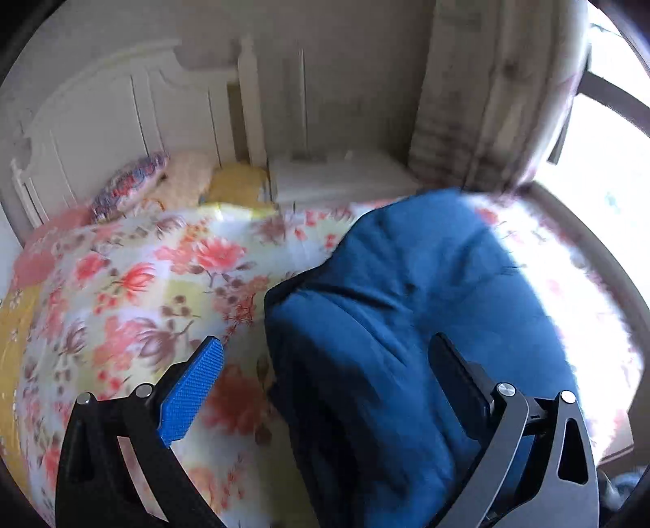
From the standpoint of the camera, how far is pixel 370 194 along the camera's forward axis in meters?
0.836

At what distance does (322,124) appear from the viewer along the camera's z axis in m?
0.972

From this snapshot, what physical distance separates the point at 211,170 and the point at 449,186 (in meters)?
0.962

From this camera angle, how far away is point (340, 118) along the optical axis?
3.178 feet

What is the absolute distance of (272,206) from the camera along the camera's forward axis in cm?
77.0

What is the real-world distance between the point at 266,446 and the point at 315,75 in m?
1.136

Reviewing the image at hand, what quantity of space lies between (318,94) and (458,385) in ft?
3.622

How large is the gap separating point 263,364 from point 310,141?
101.1cm

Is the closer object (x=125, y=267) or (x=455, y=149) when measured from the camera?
(x=125, y=267)

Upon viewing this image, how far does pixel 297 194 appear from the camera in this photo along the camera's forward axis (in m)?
0.780

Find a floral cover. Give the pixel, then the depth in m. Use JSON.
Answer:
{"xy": [134, 284], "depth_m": 0.259}

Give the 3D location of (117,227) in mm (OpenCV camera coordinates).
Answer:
(-374, -74, 328)

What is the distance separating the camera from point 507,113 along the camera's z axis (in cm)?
49.6

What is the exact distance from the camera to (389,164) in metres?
0.959

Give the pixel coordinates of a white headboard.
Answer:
(122,105)

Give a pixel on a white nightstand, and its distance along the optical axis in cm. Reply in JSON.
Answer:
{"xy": [341, 174], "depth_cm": 87.0}

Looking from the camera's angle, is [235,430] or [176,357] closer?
[235,430]

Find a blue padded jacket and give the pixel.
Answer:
(406, 308)

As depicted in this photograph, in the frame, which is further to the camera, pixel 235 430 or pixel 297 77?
pixel 297 77

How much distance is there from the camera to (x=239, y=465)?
173 mm

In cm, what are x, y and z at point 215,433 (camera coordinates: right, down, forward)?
(-11.1, 16.4, 19.2)
